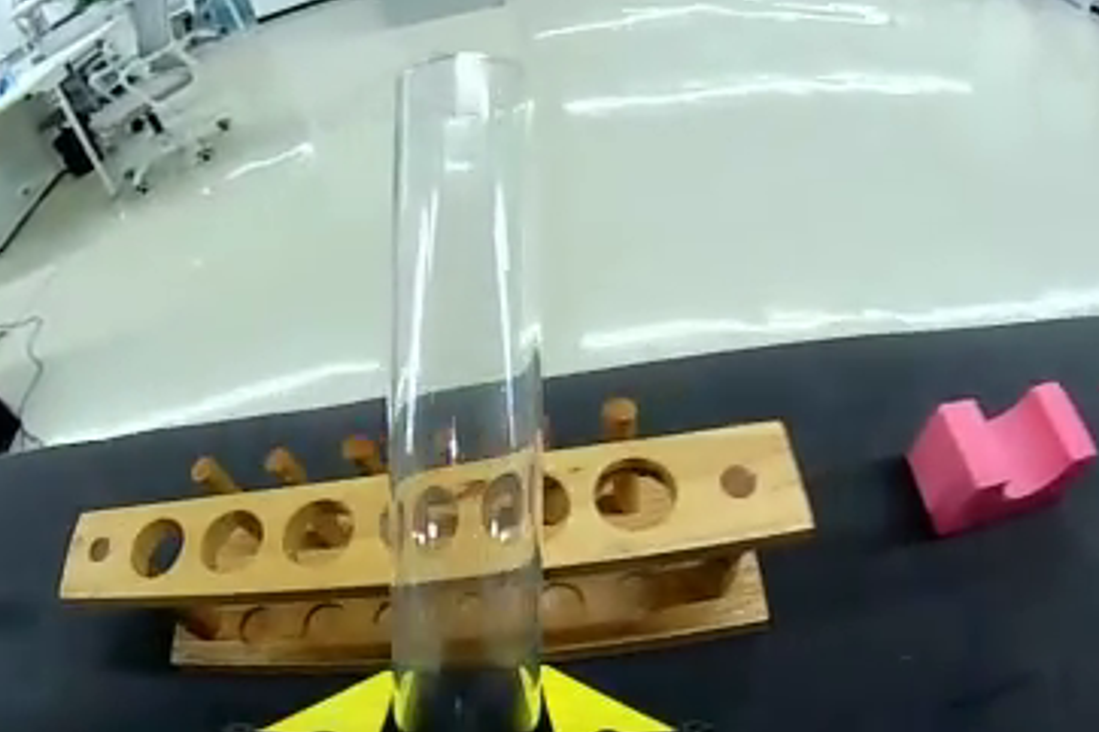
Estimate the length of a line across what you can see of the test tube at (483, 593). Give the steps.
Physical size ≈ 2.2 cm
Endpoints: (391, 592), (537, 594)
Size in the image = √((537 - 391)² + (594 - 592)²) = 146 px
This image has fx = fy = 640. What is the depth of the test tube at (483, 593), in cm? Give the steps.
Distance from the camera = focal length × physical size / size in the image = 640 × 2.2 / 146 = 9.6 cm
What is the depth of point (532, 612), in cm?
9.7
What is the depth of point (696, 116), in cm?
196.1
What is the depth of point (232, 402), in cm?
151.6
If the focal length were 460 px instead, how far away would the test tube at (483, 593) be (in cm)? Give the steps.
Distance from the camera = focal length × physical size / size in the image = 460 × 2.2 / 146 = 6.9 cm
